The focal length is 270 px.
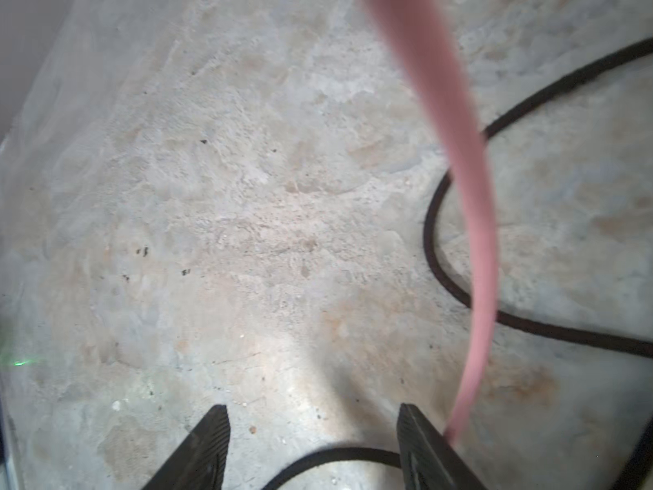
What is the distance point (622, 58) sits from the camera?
10.9 centimetres

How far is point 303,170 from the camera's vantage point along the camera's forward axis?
0.511 ft

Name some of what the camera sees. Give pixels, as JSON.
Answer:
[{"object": "pink cable", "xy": [481, 237]}]

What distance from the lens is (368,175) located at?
14.0cm

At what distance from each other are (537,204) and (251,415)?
15.6 centimetres

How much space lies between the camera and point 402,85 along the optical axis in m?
0.14

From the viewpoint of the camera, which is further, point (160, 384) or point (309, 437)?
point (160, 384)

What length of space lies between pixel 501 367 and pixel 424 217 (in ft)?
0.20

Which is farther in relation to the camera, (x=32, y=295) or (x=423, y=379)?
(x=32, y=295)

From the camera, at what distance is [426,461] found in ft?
0.22

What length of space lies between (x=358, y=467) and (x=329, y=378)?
35 millimetres

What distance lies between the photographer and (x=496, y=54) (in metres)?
0.13

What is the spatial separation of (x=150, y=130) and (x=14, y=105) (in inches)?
14.57

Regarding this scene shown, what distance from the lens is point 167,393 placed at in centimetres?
16.2

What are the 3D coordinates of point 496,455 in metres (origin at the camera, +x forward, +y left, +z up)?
(0.098, -0.061, -0.070)

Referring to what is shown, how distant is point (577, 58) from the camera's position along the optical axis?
116 mm

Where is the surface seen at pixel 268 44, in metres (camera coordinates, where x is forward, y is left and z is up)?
(0.187, 0.039, 0.122)

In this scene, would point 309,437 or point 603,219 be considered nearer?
point 603,219
